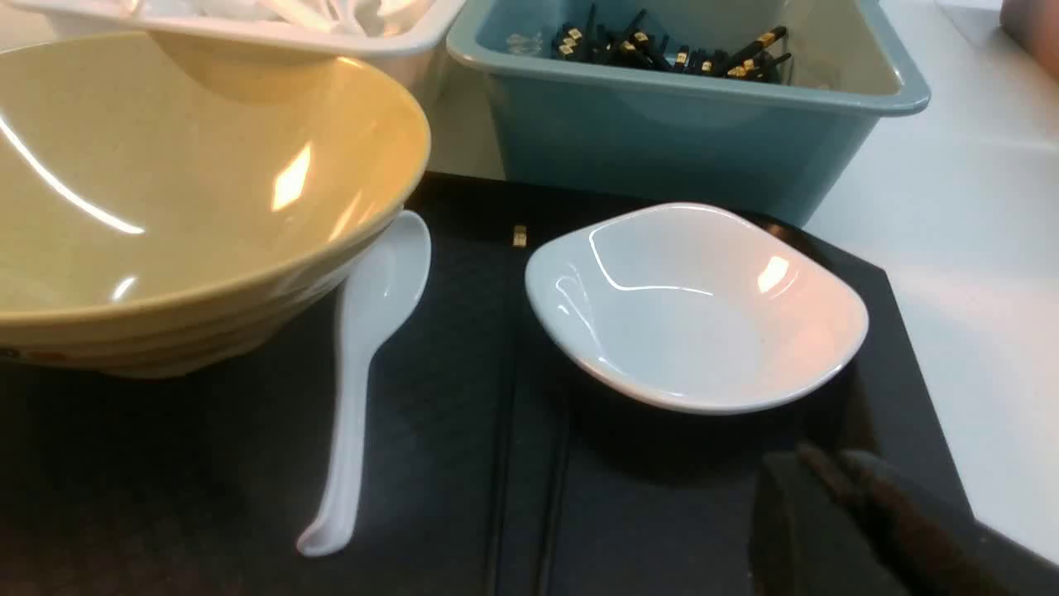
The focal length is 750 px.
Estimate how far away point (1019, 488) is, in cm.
29.4
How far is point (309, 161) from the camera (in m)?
0.362
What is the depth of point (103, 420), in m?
0.287
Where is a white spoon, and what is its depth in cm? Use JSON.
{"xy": [364, 348], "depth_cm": 31.9}
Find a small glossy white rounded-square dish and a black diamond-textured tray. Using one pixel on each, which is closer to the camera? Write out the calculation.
Small glossy white rounded-square dish: at (695, 314), depth ≈ 34.6 cm
Black diamond-textured tray: at (662, 514), depth ≈ 27.0 cm
Comparison: 27.0 < 34.6
Closer to the camera: black diamond-textured tray
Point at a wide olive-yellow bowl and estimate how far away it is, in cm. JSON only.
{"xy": [166, 208], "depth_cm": 36.1}
